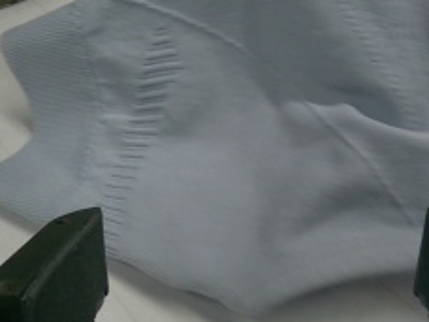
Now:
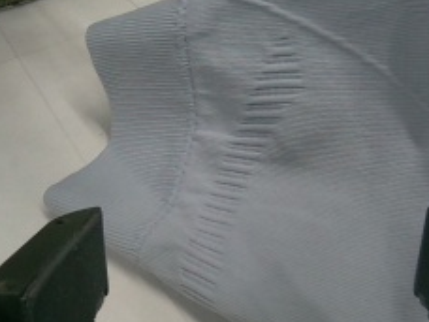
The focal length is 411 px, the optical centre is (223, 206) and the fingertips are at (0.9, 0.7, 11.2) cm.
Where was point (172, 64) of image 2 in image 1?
[74, 60]
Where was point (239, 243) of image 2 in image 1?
[138, 202]
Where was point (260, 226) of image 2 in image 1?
[156, 187]
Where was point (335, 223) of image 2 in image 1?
[216, 176]
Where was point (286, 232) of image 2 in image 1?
[177, 188]
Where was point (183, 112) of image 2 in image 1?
[88, 100]
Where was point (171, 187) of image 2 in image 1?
[82, 165]
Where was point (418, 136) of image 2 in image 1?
[273, 98]
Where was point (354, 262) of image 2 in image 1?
[231, 204]
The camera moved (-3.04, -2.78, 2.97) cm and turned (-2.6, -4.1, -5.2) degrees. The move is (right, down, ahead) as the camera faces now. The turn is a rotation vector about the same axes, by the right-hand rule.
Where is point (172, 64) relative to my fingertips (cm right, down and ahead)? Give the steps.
Match in image 1: (74, 60)
Lens distortion: small
With the camera's turn undone = (74, 60) rotated by (2.6, 4.1, 5.2) degrees = (119, 31)
Disparity in x = 119 − 172 = -53 px
Pixels from centre = 119 − 223 = -104 px
Depth = (focal length × move right − pixels from centre × move ahead) / disparity = (411 × (-3.04) − (-104) × 2.97) / (-53) = (-1249.44 − (-308.88)) / (-53) = -940.56 / (-53) = 17.7 cm
Right of the camera = (x − centre x) × depth / focal length = (172 − 223) × 17.7 / 411 = -2.2 cm
Down from the camera = (y − centre y) × depth / focal length = (64 − 206) × 17.7 / 411 = -6.1 cm
Offset = (right, down, depth) − fingertips = (-2.2, -6.1, 17.7) − (0.9, 0.7, 11.2) = (-3.1, -6.8, 6.5) cm
Between the fingers? no
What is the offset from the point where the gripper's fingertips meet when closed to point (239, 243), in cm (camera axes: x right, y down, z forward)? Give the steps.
Match in image 1: (138, 202)
Lens distortion: small
With the camera's turn undone = (138, 202) rotated by (2.6, 4.1, 5.2) degrees = (170, 177)
Disparity in x = 170 − 239 = -69 px
Pixels from centre = 170 − 223 = -53 px
Depth = (focal length × move right − pixels from centre × move ahead) / disparity = (411 × (-3.04) − (-53) × 2.97) / (-69) = (-1249.44 − (-157.41)) / (-69) = -1092.03 / (-69) = 15.8 cm
Right of the camera = (x − centre x) × depth / focal length = (239 − 223) × 15.8 / 411 = 0.6 cm
Down from the camera = (y − centre y) × depth / focal length = (243 − 206) × 15.8 / 411 = 1.4 cm
Offset = (right, down, depth) − fingertips = (0.6, 1.4, 15.8) − (0.9, 0.7, 11.2) = (-0.3, 0.7, 4.6) cm
Between the fingers? no
